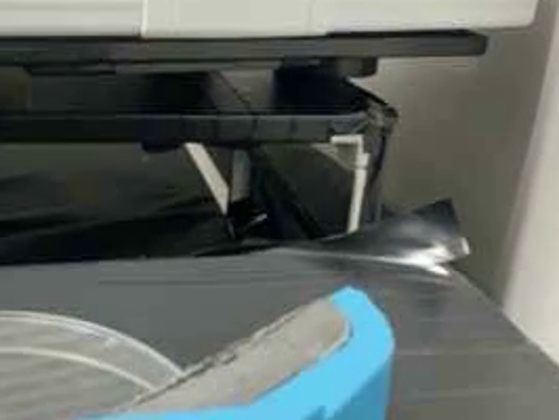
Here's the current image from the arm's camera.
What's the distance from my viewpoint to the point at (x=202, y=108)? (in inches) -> 16.7 inches
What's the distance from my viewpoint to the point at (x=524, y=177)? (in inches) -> 19.2 inches
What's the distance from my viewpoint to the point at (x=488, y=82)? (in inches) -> 19.9 inches
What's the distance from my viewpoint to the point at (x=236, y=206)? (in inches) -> 26.5 inches
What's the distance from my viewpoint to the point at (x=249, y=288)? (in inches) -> 9.7 inches
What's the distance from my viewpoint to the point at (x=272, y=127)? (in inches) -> 16.8 inches
